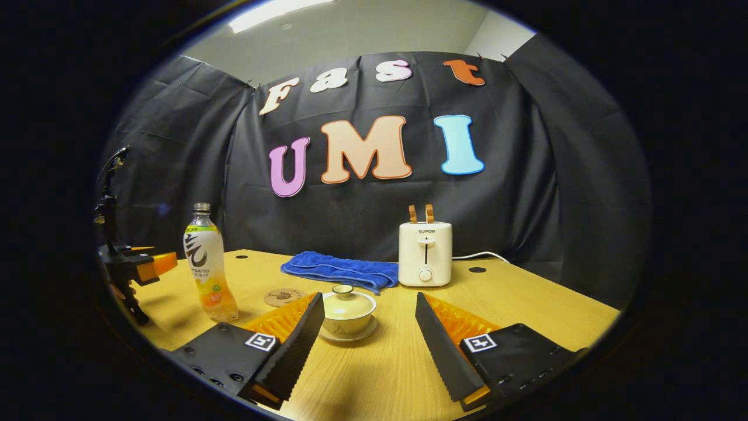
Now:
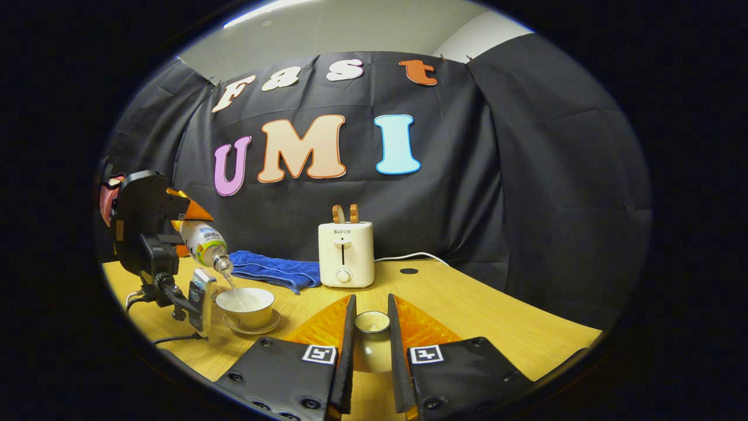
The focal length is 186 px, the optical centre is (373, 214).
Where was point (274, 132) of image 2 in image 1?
[335, 133]
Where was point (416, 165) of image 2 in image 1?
[480, 165]
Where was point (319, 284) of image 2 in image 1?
[397, 284]
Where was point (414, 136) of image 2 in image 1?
[474, 136]
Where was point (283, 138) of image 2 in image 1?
[345, 139]
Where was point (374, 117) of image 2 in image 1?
[433, 118]
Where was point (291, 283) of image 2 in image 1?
[371, 284]
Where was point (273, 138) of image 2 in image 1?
[334, 139]
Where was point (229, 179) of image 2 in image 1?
[288, 180]
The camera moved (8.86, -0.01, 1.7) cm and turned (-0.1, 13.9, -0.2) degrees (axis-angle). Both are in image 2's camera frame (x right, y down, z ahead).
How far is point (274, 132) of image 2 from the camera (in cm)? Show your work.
Same point in image 1: (335, 133)
Lens distortion: too large to triangulate
Estimated depth: about 68.4 cm
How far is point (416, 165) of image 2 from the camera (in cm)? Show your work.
Same point in image 1: (480, 165)
Lens distortion: too large to triangulate
Estimated depth: about 69.4 cm
